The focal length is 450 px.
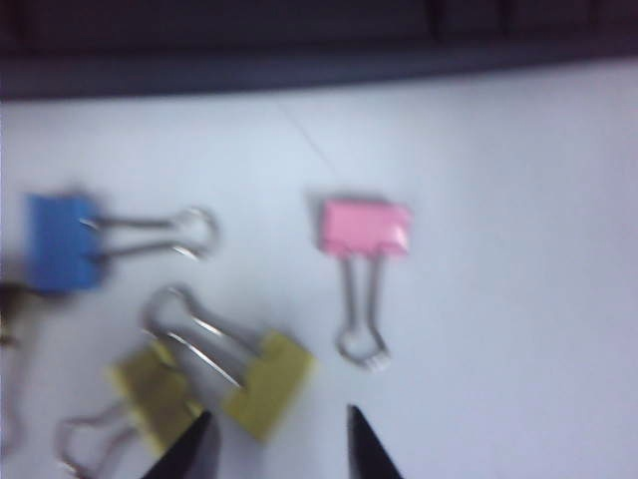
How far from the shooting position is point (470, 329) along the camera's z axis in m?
0.143

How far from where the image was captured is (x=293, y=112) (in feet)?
0.480

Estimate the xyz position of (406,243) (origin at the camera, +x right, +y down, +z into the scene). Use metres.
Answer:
(0.025, 0.001, 0.144)

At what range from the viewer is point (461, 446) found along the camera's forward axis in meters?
0.136

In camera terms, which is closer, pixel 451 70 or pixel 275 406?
pixel 275 406

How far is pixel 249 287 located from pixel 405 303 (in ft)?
0.158

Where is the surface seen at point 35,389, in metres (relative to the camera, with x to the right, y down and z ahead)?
(-0.077, 0.039, 0.119)

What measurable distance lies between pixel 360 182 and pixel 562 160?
0.075 meters

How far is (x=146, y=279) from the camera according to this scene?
0.423 ft

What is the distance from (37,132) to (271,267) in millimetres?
78

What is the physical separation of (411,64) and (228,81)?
56mm

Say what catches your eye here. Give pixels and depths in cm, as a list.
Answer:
- pink clip (366,228): 13.5 cm
- blue clip (62,242): 12.0 cm

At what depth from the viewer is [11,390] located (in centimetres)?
11.8

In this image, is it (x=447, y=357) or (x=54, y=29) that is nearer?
(x=54, y=29)

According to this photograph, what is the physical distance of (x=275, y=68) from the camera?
0.434ft

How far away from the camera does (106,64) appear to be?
0.122 meters

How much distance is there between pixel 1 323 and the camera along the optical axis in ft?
0.351

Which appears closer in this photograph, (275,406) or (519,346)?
(275,406)
